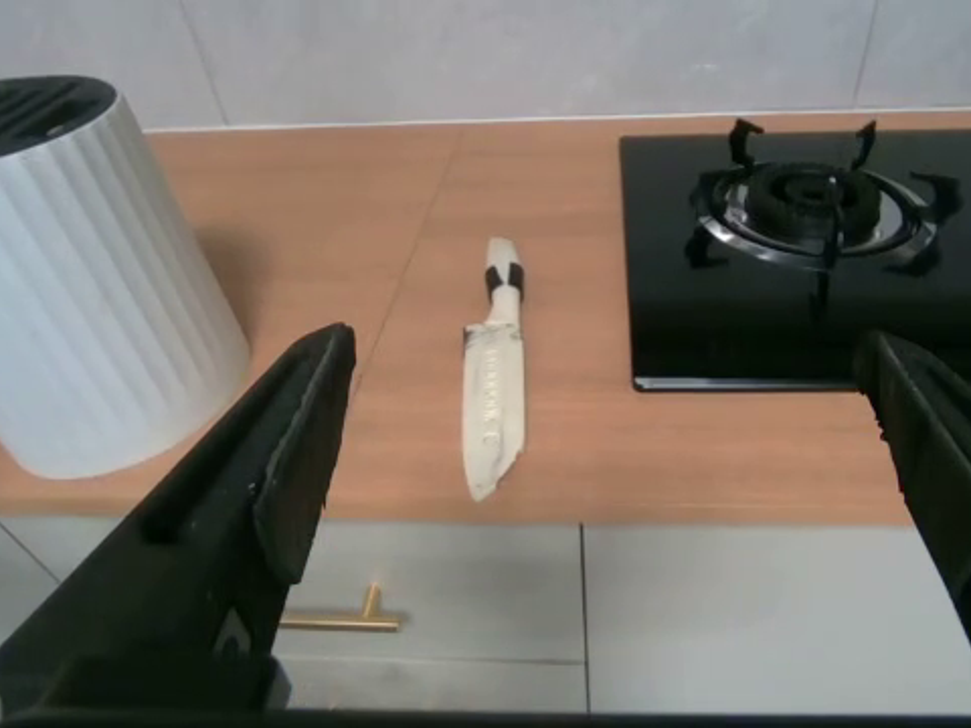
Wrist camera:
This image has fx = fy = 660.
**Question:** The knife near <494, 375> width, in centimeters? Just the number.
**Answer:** 3.9

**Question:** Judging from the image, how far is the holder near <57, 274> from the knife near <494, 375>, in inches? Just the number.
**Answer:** 9.5

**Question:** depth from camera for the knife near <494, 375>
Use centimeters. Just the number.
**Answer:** 42.1

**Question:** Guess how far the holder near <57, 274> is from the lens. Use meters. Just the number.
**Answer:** 0.341

